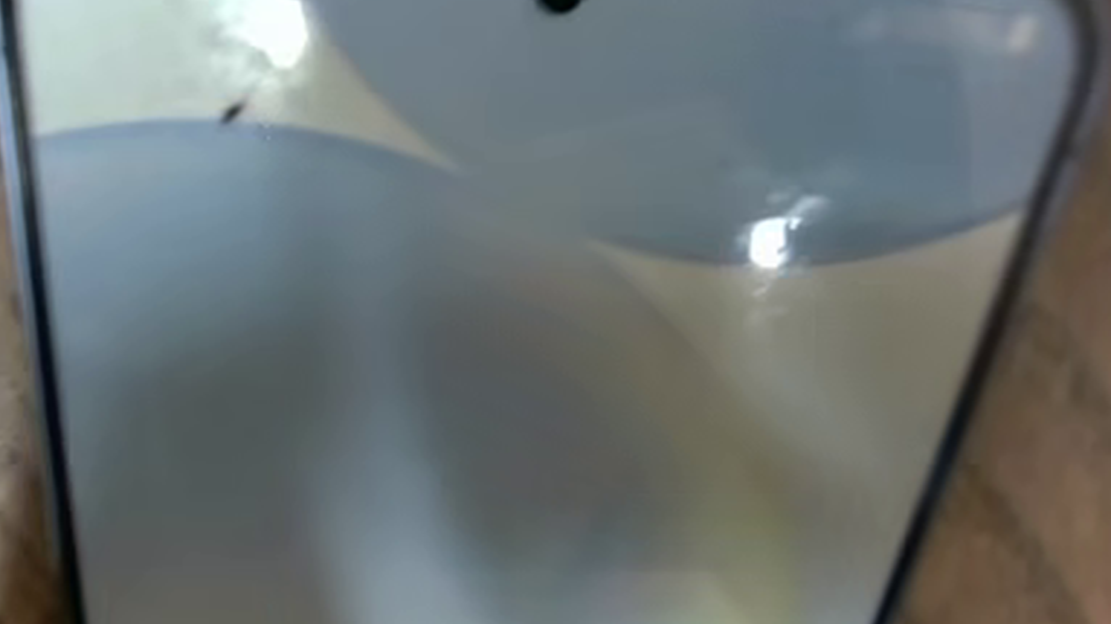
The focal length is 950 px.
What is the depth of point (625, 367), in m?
0.082
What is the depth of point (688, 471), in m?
0.086
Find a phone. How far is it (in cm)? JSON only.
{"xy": [535, 198], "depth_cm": 7.5}
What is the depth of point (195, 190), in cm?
7.5
